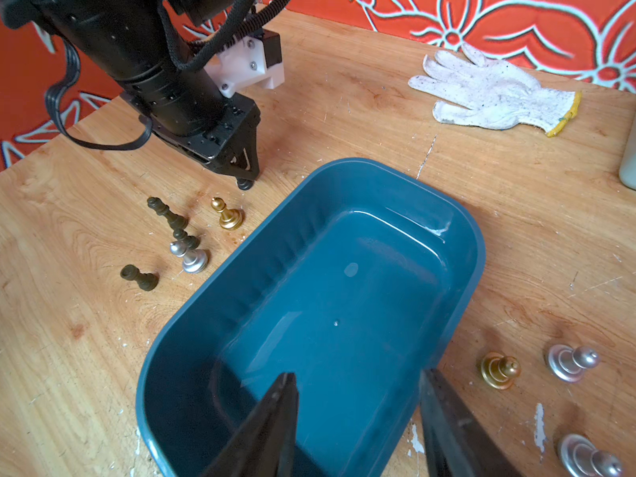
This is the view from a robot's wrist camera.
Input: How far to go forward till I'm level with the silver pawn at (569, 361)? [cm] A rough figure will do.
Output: 8 cm in the pointing direction.
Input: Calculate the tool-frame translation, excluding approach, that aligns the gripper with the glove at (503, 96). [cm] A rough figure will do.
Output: To line the gripper up with the glove at (503, 96) in its own frame, it should move 19 cm to the right and 8 cm up.
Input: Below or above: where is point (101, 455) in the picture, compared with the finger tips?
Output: In the picture, point (101, 455) is below the finger tips.
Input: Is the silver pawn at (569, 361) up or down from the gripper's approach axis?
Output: In the gripper frame, the vertical direction toward the silver pawn at (569, 361) is down.
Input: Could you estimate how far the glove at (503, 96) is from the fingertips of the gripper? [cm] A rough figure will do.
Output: Estimated at 39 cm.
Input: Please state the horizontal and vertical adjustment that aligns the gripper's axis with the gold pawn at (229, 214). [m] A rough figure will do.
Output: The sideways and vertical offset from the gripper's axis to the gold pawn at (229, 214) is 0.15 m to the left and 0.03 m down.
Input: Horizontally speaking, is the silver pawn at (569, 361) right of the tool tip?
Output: yep
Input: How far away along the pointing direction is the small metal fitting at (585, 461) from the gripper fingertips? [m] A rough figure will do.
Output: It's 0.03 m.
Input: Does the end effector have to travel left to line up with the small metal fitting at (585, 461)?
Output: nope
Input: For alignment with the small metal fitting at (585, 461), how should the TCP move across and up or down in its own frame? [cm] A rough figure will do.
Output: It's 14 cm to the right and 11 cm down in the gripper's frame.
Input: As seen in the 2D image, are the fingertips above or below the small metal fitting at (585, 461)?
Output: In the 2D image, the fingertips are above the small metal fitting at (585, 461).
